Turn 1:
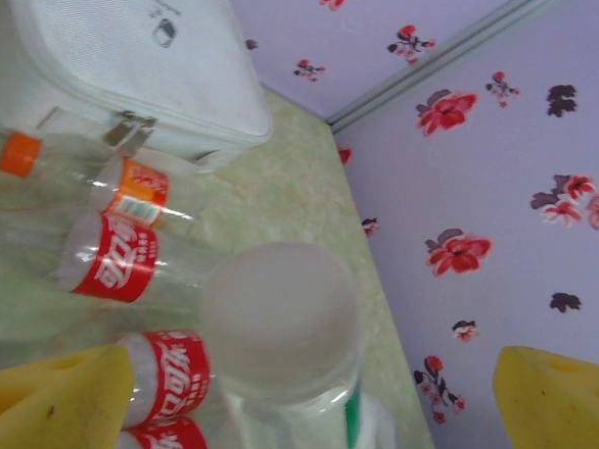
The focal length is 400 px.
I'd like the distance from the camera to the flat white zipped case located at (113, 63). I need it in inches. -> 12.1 inches
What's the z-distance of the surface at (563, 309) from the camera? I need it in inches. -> 24.7 inches
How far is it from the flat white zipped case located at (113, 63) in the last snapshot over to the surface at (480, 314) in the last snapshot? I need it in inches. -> 26.2 inches
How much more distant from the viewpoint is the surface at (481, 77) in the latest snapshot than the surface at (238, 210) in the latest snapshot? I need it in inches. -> 9.2 inches
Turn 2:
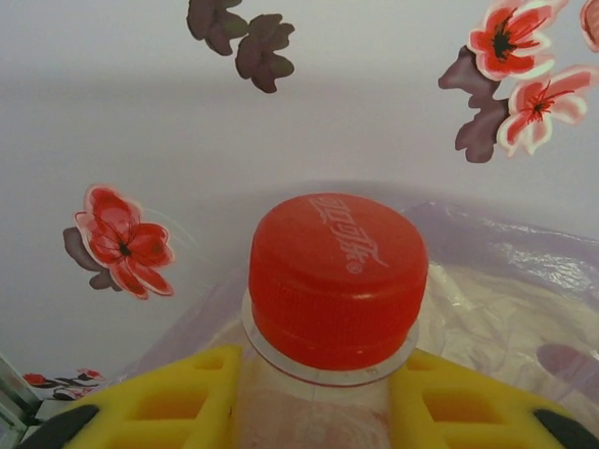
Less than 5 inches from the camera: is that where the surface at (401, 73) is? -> nope
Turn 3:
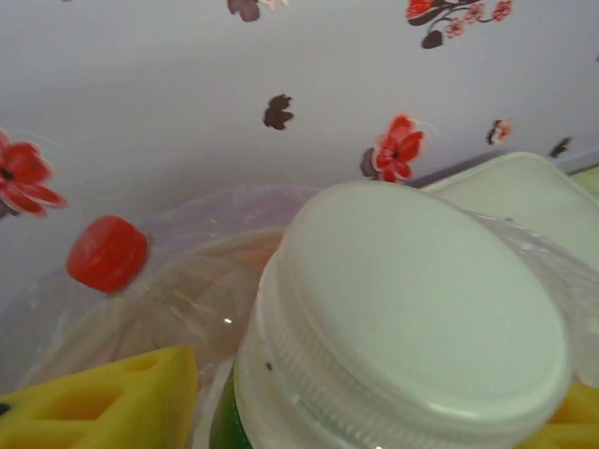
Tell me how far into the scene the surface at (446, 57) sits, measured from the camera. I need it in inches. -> 16.7 inches
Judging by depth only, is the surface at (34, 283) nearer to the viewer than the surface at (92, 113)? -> nope
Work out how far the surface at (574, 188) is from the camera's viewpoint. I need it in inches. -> 18.5 inches
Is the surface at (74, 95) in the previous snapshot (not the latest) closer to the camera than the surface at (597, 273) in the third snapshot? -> yep
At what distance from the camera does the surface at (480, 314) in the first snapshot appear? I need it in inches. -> 27.5 inches
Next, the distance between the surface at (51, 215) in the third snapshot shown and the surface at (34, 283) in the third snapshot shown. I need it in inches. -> 4.7 inches
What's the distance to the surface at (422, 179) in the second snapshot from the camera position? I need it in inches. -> 10.4 inches
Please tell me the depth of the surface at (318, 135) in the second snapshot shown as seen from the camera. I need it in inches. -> 9.8 inches
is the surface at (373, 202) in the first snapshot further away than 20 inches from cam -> yep
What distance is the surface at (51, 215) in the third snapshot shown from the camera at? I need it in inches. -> 16.8 inches
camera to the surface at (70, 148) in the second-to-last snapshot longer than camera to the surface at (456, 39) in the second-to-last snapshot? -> yep
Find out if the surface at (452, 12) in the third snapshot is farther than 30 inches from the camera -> nope
